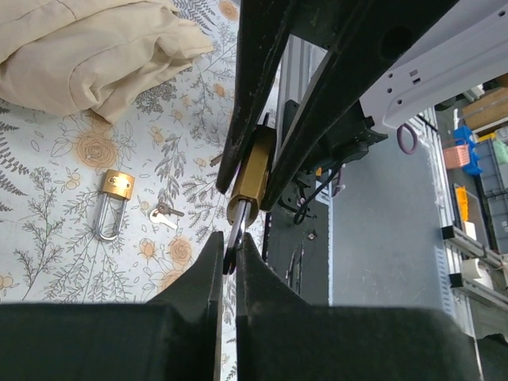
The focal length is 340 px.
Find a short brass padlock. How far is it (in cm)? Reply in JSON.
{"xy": [119, 182], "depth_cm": 35.4}
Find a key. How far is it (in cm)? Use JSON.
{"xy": [156, 217], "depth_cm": 37.9}
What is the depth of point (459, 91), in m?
0.369
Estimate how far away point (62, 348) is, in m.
0.031
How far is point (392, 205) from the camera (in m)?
0.687
